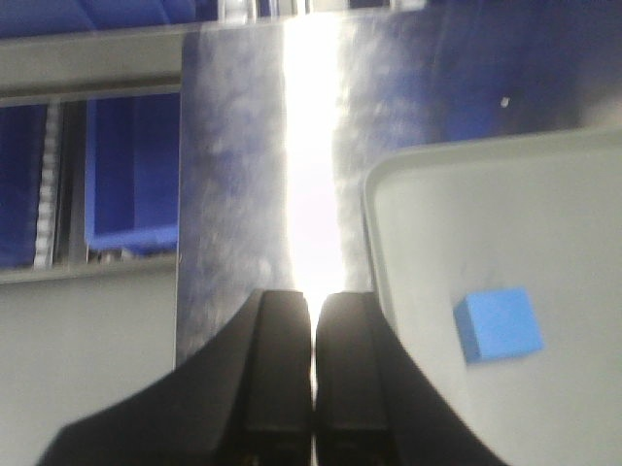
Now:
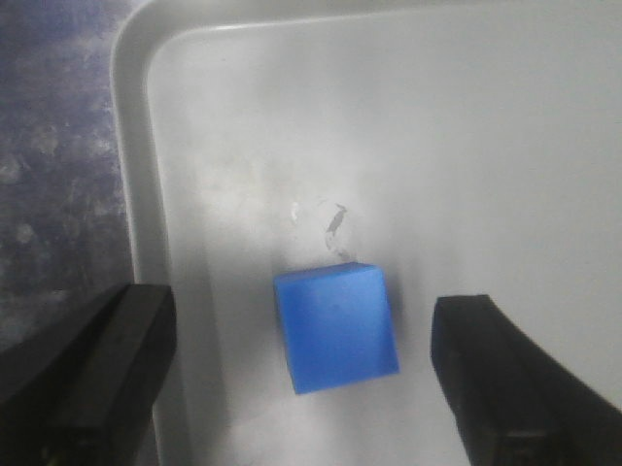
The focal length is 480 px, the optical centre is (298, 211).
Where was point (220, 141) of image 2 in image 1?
[426, 229]
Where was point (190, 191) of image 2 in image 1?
[410, 256]
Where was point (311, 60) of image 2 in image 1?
[477, 187]
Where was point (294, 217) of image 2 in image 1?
[474, 274]
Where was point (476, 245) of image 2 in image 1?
[602, 298]
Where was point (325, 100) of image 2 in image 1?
[487, 208]
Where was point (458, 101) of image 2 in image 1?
[574, 210]
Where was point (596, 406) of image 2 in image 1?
on the gripper
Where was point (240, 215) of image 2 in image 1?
[440, 271]
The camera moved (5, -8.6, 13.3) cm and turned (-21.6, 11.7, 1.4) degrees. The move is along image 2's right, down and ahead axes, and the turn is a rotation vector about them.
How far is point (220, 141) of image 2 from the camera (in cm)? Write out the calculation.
In image 1: (426, 229)
Lens distortion: small
Corrected for the turn = (426, 229) rotated by (21.6, -11.7, -1.4) degrees = (327, 41)
Parallax in x = 327 - 220 = 107 px
Pixels from centre = 327 - 298 = 29 px
Depth = (focal length * move right - pixels from centre * move ahead) / parallax = (480 * 5 - 29 * 13.3) / 107 = (2400 - 385.7) / 107 = 2014.3 / 107 = 18.8 cm
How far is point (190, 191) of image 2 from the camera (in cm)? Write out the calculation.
In image 1: (410, 256)
Lens distortion: small
Corrected for the turn = (410, 256) rotated by (21.6, -11.7, -1.4) degrees = (310, 70)
Parallax in y = 70 - 191 = -121 px
Pixels from centre = 70 - 211 = -141 px
Depth = (focal length * move down - pixels from centre * move ahead) / parallax = (480 * (-8.6) - (-141) * 13.3) / (-121) = (-4128 - (-1875.3)) / (-121) = -2252.7 / (-121) = 18.6 cm
